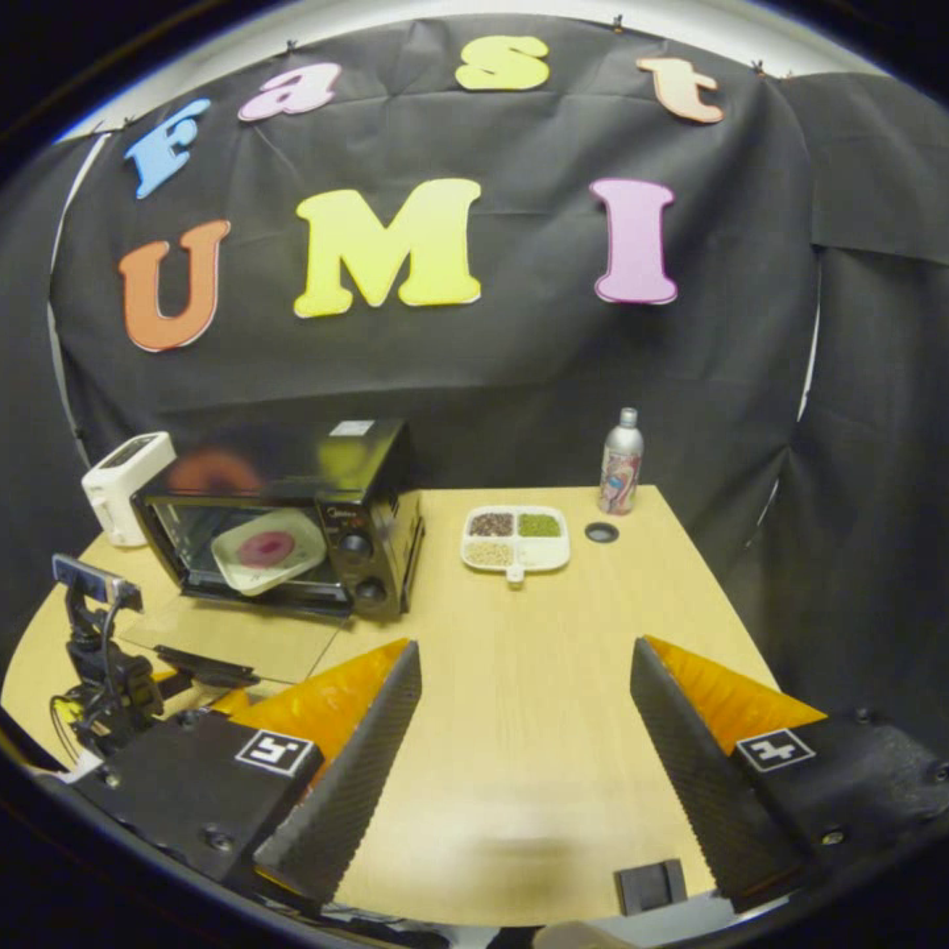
### Does the bottle have to move left or right to be centred horizontally in the picture?
Left.

### Along the camera's axes, how far is it from the bottle @ (624, 446) to the divided snack tray @ (506, 548) in each of left/right, up/down and forward/back? [millimetres]
180mm left, then 171mm down, then 48mm back.

### From this view, does the divided snack tray @ (506, 548) appear narrower than 100mm? Reply YES or NO.
NO.

